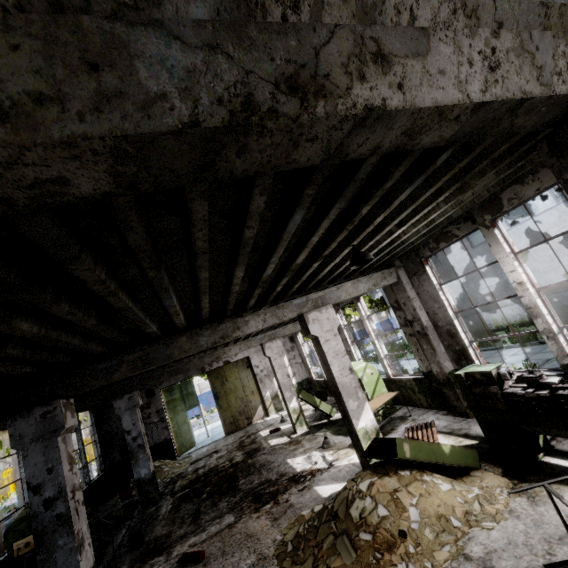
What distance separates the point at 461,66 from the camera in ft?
4.13

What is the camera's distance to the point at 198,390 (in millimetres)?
41469

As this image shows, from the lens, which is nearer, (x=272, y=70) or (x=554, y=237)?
(x=272, y=70)

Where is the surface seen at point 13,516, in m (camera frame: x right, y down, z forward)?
(-11.57, 9.94, 12.16)

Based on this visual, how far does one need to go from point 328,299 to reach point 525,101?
612 centimetres

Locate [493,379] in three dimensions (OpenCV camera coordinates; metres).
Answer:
(3.85, 1.76, 5.23)

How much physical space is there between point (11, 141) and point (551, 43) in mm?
2382

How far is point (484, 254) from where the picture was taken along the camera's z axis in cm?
1605

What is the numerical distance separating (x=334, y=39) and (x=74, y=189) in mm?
1048

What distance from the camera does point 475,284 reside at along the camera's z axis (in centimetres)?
1703

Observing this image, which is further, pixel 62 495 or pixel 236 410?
pixel 236 410

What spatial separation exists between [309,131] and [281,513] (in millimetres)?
7734

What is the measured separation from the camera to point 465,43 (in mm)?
1261

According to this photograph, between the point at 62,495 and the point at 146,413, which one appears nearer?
the point at 62,495

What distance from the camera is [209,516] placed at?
24.7 ft

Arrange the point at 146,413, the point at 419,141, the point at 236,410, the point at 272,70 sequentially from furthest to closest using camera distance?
the point at 236,410
the point at 146,413
the point at 419,141
the point at 272,70

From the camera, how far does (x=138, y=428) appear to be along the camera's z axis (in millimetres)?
10469

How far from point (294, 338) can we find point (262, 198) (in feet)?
56.9

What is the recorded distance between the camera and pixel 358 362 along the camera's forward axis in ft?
33.5

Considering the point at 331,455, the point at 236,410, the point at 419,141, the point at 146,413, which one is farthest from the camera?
the point at 236,410

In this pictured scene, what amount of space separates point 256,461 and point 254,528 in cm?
433

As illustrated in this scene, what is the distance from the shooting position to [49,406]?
17.3 feet

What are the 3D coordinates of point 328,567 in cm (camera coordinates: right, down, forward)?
(66, 420, 421)
